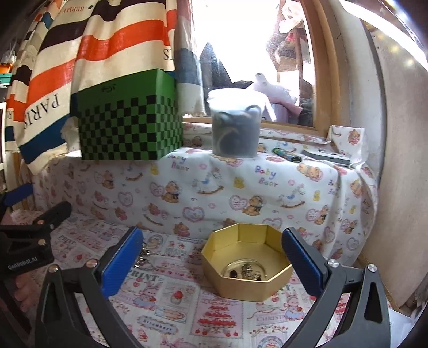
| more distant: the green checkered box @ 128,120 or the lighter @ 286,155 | The lighter |
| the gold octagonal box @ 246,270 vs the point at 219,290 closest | The point at 219,290 |
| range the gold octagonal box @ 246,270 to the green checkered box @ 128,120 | 26.6 cm |
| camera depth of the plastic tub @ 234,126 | 23.0 cm |
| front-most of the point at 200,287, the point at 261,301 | The point at 261,301 |
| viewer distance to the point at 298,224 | 24.9 cm |
